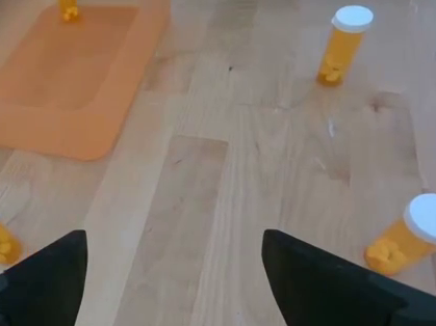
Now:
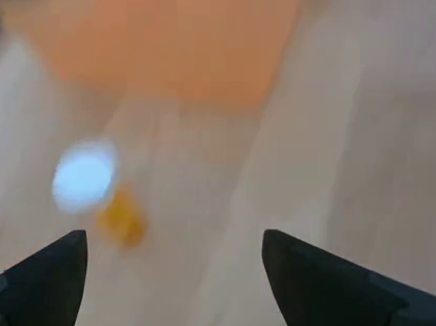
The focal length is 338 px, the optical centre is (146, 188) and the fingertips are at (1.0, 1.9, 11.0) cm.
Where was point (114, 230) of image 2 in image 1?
out of view
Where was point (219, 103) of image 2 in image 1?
[79, 155]
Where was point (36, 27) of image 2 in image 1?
out of view
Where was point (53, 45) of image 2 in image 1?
out of view
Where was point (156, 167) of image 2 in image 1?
[31, 208]
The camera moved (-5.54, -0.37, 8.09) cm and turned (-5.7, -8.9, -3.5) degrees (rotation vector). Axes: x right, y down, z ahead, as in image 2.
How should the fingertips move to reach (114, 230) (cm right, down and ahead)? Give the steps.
Match in image 1: out of view, so can't triangulate
Depth by eye ≈ 17.1 cm
Right of the camera = (x − centre x) × depth / focal length = (114 − 146) × 17.1 / 338 = -1.6 cm
Down from the camera = (y − centre y) × depth / focal length = (230 − 188) × 17.1 / 338 = 2.1 cm
Offset = (right, down, depth) − fingertips = (-1.6, 2.1, 17.1) − (1.0, 1.9, 11.0) = (-2.6, 0.2, 6.1) cm
Is that point where the fingertips would close? no
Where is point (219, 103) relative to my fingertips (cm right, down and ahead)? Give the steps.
Match in image 1: (79, 155)
Lens distortion: small
With the camera's turn undone = (79, 155) rotated by (5.7, 8.9, 3.5) degrees = (135, 119)
Disparity in x = 135 − 219 = -84 px
Pixels from centre = 135 − 146 = -11 px
Depth = (focal length × move right − pixels from centre × move ahead) / disparity = (338 × (-5.54) − (-11) × 8.09) / (-84) = (-1872.52 − (-88.99)) / (-84) = -1783.53 / (-84) = 21.2 cm
Right of the camera = (x − centre x) × depth / focal length = (219 − 146) × 21.2 / 338 = 4.6 cm
Down from the camera = (y − centre y) × depth / focal length = (103 − 188) × 21.2 / 338 = -5.3 cm
Offset = (right, down, depth) − fingertips = (4.6, -5.3, 21.2) − (1.0, 1.9, 11.0) = (3.6, -7.2, 10.2) cm
Is that point where the fingertips would close? no
